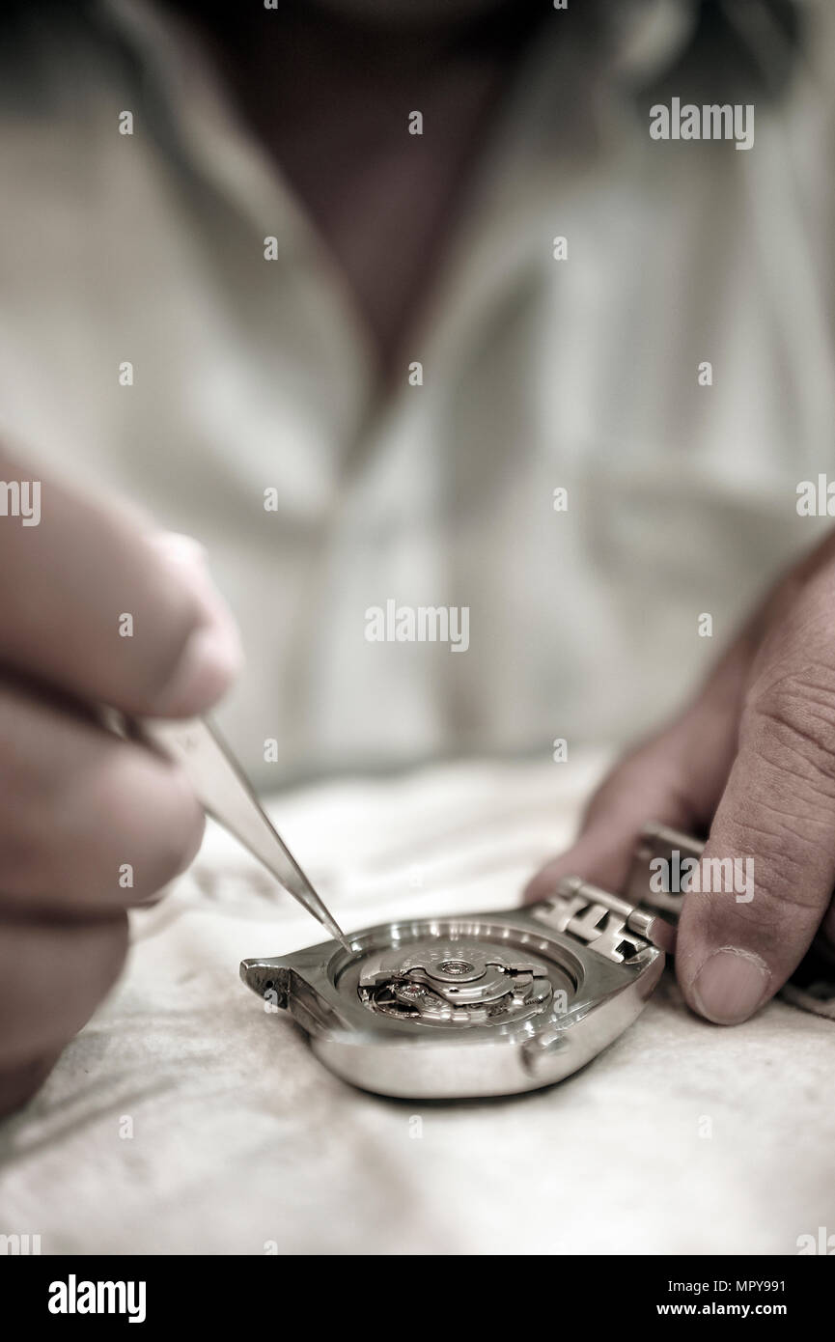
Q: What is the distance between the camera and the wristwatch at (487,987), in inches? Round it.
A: 7 in
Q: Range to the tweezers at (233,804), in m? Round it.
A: 0.17 m
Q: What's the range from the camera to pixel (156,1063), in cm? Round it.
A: 18 cm
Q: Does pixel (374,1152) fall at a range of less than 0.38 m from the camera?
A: yes
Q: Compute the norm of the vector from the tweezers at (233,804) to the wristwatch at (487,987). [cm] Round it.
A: 4 cm
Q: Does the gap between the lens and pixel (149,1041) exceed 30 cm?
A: no
